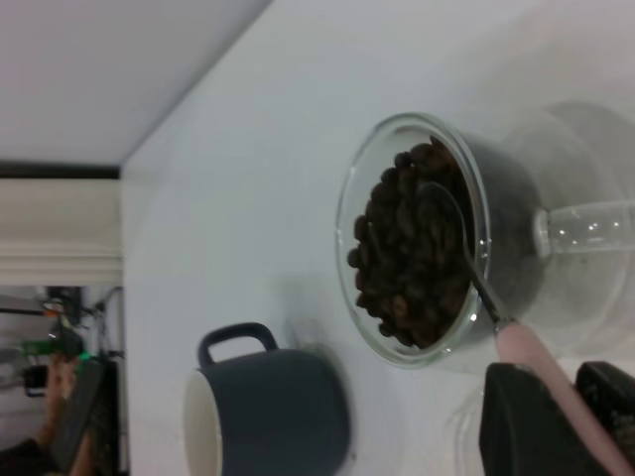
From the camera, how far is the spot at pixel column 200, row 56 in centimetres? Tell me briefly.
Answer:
About 60.4 centimeters from the camera.
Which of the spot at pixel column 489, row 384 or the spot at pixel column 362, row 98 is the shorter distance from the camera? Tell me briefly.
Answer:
Should be the spot at pixel column 489, row 384.
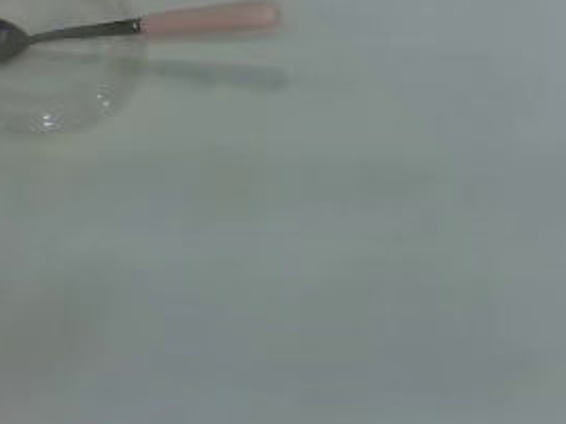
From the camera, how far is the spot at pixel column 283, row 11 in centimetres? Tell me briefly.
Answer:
About 56.6 centimeters from the camera.
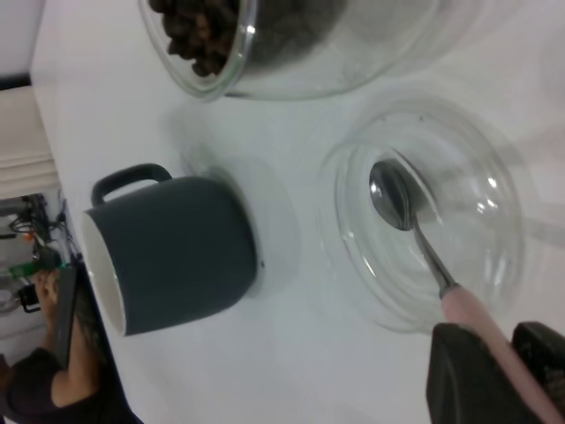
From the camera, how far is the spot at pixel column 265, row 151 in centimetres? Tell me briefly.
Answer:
About 29.8 centimeters from the camera.
